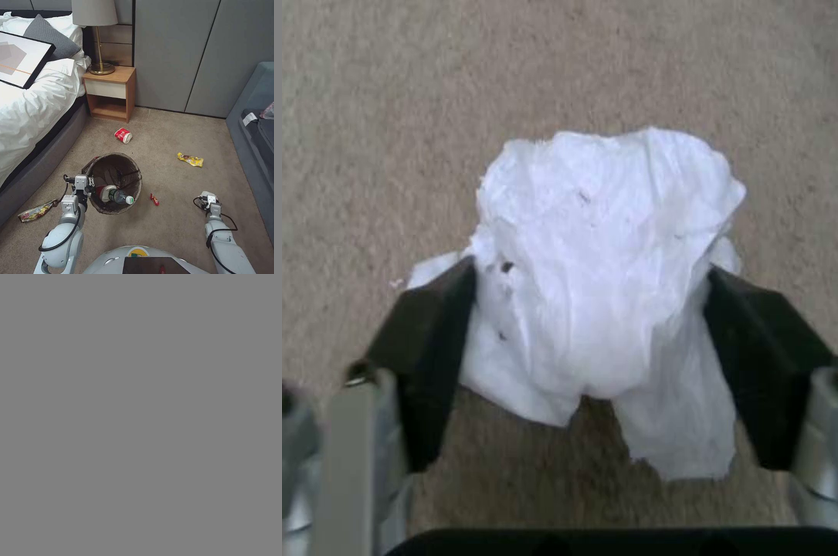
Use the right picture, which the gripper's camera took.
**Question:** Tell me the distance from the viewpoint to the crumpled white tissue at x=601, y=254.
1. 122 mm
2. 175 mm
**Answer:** 1. 122 mm

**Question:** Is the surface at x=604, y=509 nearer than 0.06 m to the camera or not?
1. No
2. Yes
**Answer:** 1. No

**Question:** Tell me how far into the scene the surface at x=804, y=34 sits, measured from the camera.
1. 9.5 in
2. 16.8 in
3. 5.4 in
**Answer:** 1. 9.5 in

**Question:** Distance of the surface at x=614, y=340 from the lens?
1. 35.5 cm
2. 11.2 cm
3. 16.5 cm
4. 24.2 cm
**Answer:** 2. 11.2 cm

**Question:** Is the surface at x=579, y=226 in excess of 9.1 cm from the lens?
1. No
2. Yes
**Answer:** 2. Yes

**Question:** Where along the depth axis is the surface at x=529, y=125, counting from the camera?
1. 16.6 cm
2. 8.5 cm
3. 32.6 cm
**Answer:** 1. 16.6 cm

